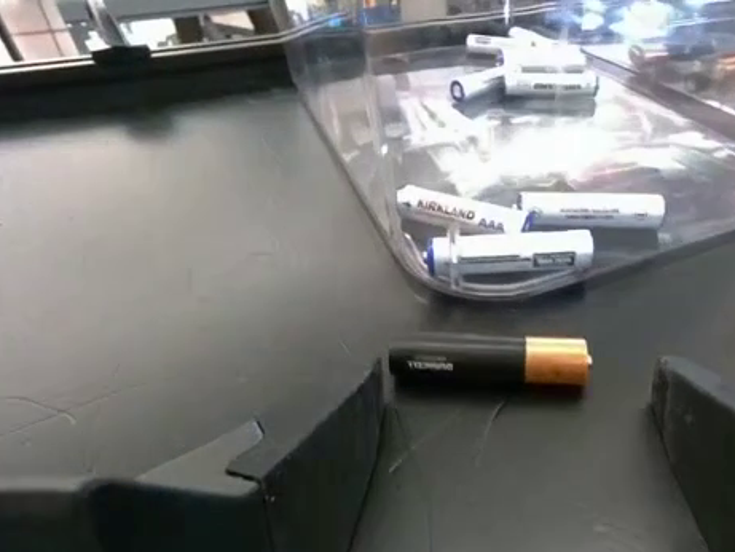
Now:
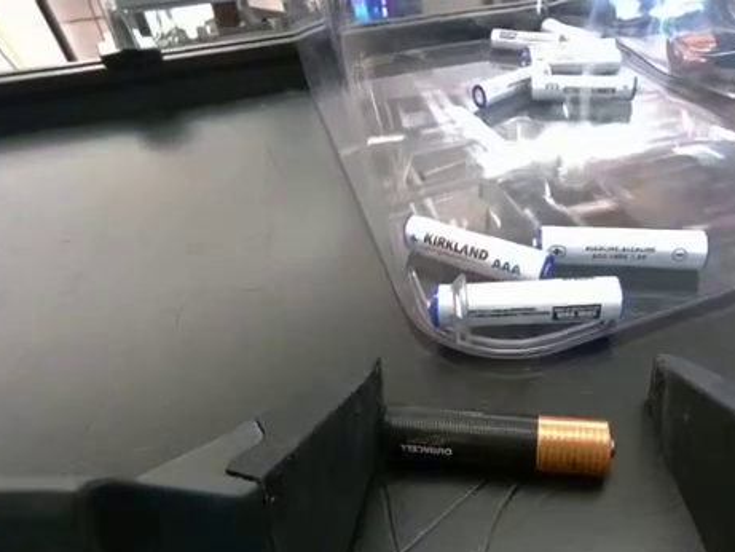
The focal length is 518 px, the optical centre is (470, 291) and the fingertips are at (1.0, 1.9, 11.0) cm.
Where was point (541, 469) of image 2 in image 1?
[529, 380]
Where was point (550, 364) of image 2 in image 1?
[533, 306]
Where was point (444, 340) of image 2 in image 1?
[439, 287]
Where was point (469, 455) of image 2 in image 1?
[467, 372]
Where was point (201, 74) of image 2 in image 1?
[185, 72]
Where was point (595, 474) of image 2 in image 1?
[575, 382]
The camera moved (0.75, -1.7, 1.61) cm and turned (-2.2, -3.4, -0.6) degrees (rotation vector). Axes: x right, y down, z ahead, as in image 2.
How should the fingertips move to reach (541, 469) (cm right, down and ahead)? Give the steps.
Same point in image 1: (529, 380)
Lens distortion: small
Corrected for the turn = (529, 380) rotated by (2.2, 3.4, 0.6) degrees = (559, 361)
Parallax in y = 361 - 469 = -108 px
Pixels from centre = 361 - 291 = 70 px
Depth = (focal length * move down - pixels from centre * move ahead) / parallax = (518 * (-1.7) - 70 * 1.61) / (-108) = (-880.6 - 112.7) / (-108) = -993.3 / (-108) = 9.2 cm
Right of the camera = (x - centre x) * depth / focal length = (541 - 470) * 9.2 / 518 = 1.3 cm
Down from the camera = (y - centre y) * depth / focal length = (469 - 291) * 9.2 / 518 = 3.2 cm
Offset = (right, down, depth) - fingertips = (1.3, 3.2, 9.2) - (1.0, 1.9, 11.0) = (0.3, 1.3, -1.8) cm
Is that point where the fingertips would close? yes
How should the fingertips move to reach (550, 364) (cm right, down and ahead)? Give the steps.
Same point in image 1: (533, 306)
Lens distortion: small
Corrected for the turn = (533, 306) rotated by (2.2, 3.4, 0.6) degrees = (564, 287)
Parallax in y = 287 - 364 = -77 px
Pixels from centre = 287 - 291 = -4 px
Depth = (focal length * move down - pixels from centre * move ahead) / parallax = (518 * (-1.7) - (-4) * 1.61) / (-77) = (-880.6 - (-6.44)) / (-77) = -874.16 / (-77) = 11.4 cm
Right of the camera = (x - centre x) * depth / focal length = (550 - 470) * 11.4 / 518 = 1.8 cm
Down from the camera = (y - centre y) * depth / focal length = (364 - 291) * 11.4 / 518 = 1.6 cm
Offset = (right, down, depth) - fingertips = (1.8, 1.6, 11.4) - (1.0, 1.9, 11.0) = (0.8, -0.3, 0.4) cm
Is that point where the fingertips would close? maybe
